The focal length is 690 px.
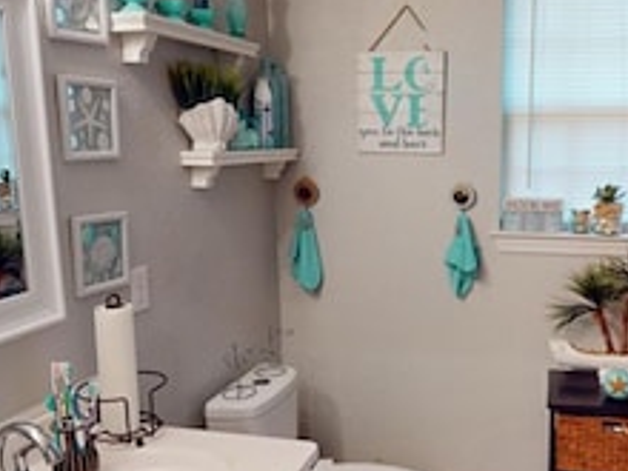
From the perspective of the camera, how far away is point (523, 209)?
2.29 metres

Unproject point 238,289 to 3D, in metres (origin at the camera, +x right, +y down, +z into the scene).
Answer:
(-0.23, 0.19, 2.35)

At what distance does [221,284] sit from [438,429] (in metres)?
0.97

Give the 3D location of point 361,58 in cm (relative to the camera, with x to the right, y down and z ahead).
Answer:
(18, -60, 241)

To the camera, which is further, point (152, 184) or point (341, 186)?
point (341, 186)

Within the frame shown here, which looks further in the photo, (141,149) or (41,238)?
(141,149)

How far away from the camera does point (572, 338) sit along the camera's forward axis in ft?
7.41

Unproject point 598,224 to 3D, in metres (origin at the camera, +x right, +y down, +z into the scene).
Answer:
(0.96, -0.03, 2.19)

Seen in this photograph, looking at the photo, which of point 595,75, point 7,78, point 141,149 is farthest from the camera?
point 595,75

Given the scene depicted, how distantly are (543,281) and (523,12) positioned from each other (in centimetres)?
90

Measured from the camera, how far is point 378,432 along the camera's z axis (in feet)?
8.45

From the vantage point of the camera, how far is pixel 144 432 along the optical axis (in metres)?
1.55

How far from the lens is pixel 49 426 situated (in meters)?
1.41

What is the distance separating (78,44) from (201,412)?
109cm

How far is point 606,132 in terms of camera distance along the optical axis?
87.7 inches

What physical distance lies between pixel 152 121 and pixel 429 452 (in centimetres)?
153

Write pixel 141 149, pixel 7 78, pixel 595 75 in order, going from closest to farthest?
pixel 7 78 → pixel 141 149 → pixel 595 75

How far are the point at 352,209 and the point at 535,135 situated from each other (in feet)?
2.27

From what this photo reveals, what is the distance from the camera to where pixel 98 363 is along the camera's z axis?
162 cm

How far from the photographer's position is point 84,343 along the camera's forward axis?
5.55 feet

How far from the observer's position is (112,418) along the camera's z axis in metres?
1.55

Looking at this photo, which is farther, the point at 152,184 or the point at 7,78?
the point at 152,184

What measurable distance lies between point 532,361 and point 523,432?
271mm
